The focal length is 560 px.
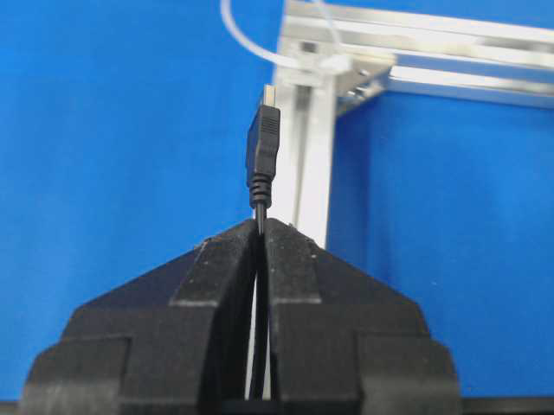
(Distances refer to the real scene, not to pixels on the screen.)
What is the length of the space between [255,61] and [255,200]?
0.521 ft

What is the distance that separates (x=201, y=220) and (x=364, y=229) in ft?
0.24

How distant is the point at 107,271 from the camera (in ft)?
0.78

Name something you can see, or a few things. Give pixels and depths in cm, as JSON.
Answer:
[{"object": "plug", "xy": [264, 143], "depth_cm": 16.6}]

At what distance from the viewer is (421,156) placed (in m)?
0.27

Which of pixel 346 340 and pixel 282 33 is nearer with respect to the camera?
pixel 346 340

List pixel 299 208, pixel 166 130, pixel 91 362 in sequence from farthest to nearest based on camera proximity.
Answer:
pixel 166 130 → pixel 299 208 → pixel 91 362

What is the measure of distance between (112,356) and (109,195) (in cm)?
19.6

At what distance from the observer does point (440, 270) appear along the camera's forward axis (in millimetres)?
237

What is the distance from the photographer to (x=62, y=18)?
31.5 cm

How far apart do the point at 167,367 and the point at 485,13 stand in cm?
31.7

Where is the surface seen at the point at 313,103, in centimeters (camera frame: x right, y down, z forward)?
(1.8, -5.0, 25.0)

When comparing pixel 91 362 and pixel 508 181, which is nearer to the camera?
pixel 91 362

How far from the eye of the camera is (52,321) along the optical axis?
8.90 inches

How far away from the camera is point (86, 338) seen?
7.4cm

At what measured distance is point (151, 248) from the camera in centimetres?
24.4

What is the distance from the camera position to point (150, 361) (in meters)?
0.07

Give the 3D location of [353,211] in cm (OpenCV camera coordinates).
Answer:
(3.6, -0.2, 25.1)
